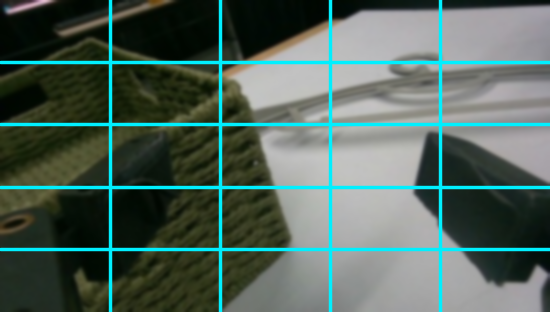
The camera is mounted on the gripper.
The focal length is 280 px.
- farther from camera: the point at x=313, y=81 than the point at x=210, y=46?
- nope
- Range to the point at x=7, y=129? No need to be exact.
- 36 cm
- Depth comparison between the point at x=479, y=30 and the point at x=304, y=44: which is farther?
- the point at x=304, y=44
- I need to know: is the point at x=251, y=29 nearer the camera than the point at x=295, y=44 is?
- nope
